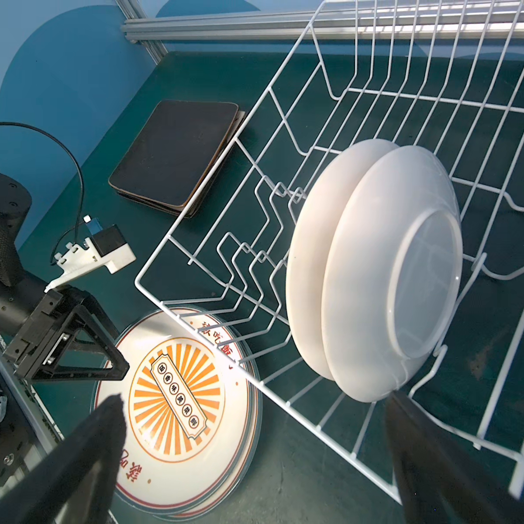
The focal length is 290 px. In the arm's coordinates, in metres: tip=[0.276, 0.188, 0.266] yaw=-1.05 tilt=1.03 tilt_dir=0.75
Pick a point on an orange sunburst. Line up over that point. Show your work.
Orange sunburst: pixel (180, 398)
Spot straight below the gripper: (332, 414)
Gap right in the image ≈ -0.177 m
Gap up in the image ≈ 0.016 m
Image right, in the arm's axes = (cos(yaw), sin(yaw)) = (cos(-1.05), sin(-1.05)) = (0.498, -0.867)
Image up, in the arm's axes = (-sin(yaw), cos(yaw)) = (0.867, 0.498)
Move = gap right × image right + gap up × image up = -0.177 × (0.498, -0.867) + 0.016 × (0.867, 0.498) = (-0.074, 0.161) m
New position = tip + move = (0.276, 0.188) + (-0.074, 0.161) = (0.202, 0.349) m
Distance to move = √((-0.074)² + 0.161²) = 0.177 m
Lined up before moving (within 0.02 m)? 0.177 ≥ 0.02, so no
